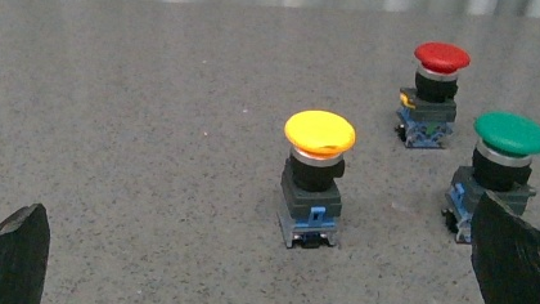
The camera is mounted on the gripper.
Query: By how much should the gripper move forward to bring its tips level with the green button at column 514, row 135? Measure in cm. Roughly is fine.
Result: About 15 centimetres along the axis.
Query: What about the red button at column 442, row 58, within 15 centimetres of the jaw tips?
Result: No.
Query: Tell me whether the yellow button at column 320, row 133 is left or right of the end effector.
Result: Hmm, right.
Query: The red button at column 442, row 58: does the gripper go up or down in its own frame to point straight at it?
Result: Move the gripper down.
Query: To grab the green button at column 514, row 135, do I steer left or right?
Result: From what I can see, right.
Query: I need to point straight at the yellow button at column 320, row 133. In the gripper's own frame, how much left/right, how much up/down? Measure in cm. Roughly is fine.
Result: Move 6 centimetres right and 8 centimetres down.
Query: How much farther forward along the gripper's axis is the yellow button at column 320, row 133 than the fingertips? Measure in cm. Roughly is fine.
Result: Around 16 centimetres forward.
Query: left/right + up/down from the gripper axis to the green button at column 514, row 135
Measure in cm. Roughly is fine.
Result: Shift 16 centimetres right and 8 centimetres down.
